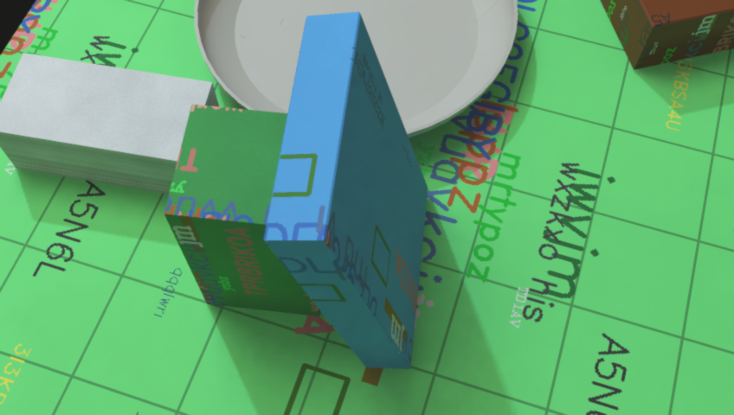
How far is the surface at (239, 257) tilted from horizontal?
about 90 deg
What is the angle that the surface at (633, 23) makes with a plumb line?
about 0 deg
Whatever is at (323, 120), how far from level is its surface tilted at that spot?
about 14 deg
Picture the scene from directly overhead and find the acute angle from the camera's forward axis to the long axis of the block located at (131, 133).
about 79 deg
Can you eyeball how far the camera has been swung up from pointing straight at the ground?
about 27 deg
